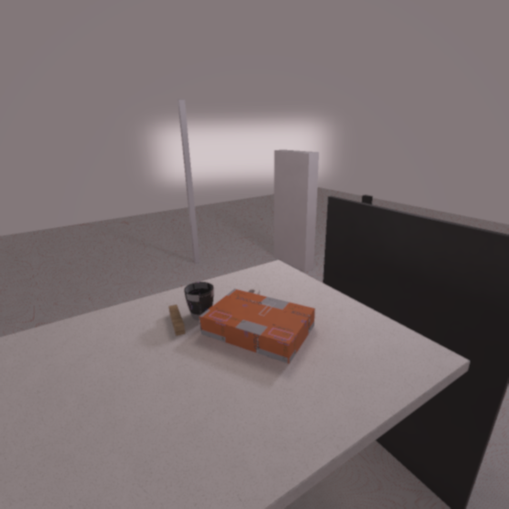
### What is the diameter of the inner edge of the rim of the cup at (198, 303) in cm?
7.2 cm

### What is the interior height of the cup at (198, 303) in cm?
8.0 cm

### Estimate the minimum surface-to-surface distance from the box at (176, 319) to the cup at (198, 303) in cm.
2.5 cm

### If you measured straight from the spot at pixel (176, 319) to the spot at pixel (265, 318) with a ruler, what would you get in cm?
23.5 cm

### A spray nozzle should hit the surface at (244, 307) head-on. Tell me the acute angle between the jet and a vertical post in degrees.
0°

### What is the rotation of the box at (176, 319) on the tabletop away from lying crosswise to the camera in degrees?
68°

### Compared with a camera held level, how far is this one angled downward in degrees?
22°

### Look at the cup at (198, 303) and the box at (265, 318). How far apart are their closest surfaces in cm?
1.5 cm

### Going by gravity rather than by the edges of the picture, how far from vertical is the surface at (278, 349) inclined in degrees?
0°

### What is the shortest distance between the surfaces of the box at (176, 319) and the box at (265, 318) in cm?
4.0 cm

